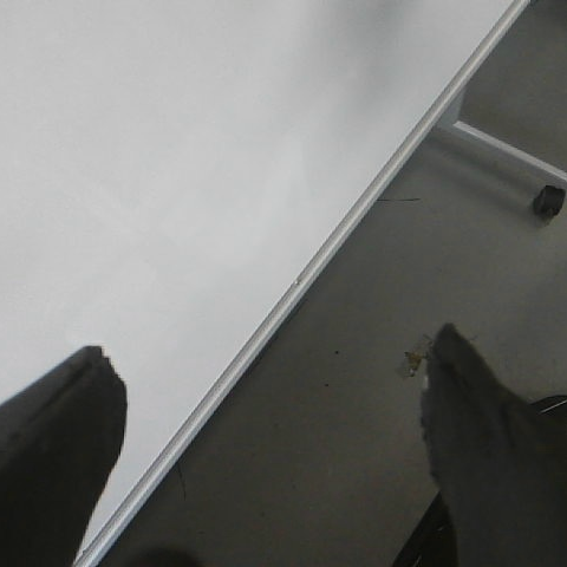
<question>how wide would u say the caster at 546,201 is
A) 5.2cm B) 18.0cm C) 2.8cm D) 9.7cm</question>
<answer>A</answer>
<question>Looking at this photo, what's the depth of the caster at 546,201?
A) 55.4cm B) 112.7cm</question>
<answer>B</answer>
